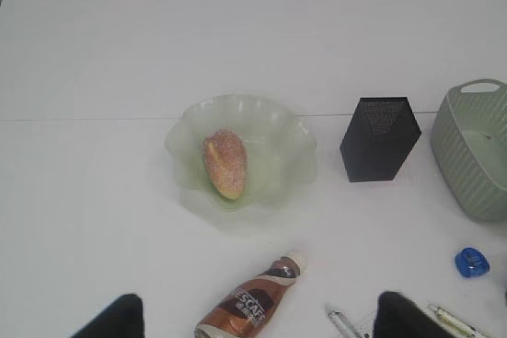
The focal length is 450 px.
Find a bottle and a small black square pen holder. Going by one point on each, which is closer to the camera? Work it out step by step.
Bottle: at (236, 320), depth ≈ 50.4 cm
Small black square pen holder: at (386, 146), depth ≈ 63.3 cm
Comparison: 50.4 < 63.3
Answer: bottle
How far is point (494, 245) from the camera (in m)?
0.662
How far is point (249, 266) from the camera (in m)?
0.604
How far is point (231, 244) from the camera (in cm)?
62.0
